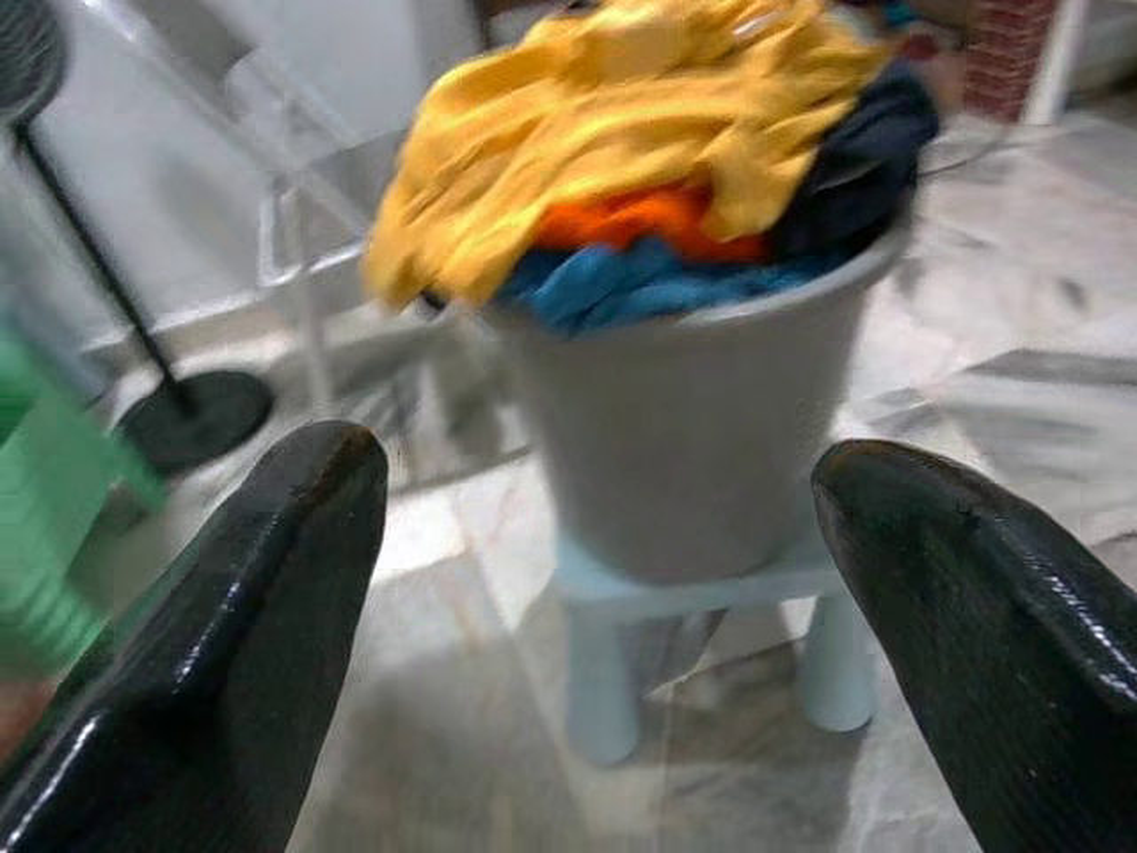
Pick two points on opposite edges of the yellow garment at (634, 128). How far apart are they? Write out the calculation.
Actual size ≈ 33.0 cm
Endpoints: (390, 190), (879, 66)
Size in pixels = √((879 - 390)² + (190 - 66)²) = 504 px
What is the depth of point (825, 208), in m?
0.441
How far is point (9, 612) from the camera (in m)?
0.920
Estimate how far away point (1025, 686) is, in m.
0.064
